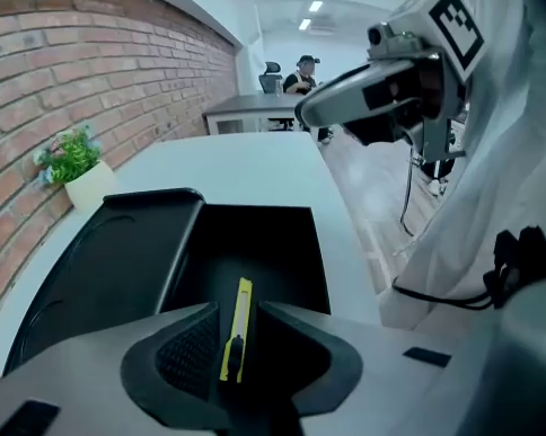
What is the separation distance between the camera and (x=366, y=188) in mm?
1795

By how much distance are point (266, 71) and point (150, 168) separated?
118.74 inches

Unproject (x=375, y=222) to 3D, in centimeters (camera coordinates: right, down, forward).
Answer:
(88.5, 3.6, 141.9)

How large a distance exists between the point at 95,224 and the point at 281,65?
3631 mm

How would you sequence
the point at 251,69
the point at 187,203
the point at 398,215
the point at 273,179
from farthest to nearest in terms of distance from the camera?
the point at 251,69
the point at 398,215
the point at 273,179
the point at 187,203

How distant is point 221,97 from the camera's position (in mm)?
1491

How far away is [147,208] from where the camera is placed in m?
0.153

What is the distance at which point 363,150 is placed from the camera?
103.99 inches

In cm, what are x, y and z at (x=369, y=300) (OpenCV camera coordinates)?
(10.5, 8.5, 16.5)

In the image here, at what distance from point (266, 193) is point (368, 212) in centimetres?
149.6

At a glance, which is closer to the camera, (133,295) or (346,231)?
(133,295)

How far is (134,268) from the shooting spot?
0.102m

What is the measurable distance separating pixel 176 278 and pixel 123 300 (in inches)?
1.67

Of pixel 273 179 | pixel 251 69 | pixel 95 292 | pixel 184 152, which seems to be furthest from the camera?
pixel 251 69

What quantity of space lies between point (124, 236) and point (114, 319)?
0.083 meters

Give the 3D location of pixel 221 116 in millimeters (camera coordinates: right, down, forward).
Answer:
(-352, -754, 1108)

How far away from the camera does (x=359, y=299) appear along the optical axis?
0.546 feet

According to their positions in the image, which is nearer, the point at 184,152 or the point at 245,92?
the point at 184,152

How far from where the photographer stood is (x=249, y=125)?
291.9 centimetres

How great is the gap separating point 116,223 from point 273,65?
3.322 meters

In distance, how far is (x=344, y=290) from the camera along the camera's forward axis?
17.4cm

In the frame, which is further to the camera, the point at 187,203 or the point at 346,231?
the point at 346,231

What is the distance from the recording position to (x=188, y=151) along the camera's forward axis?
475mm
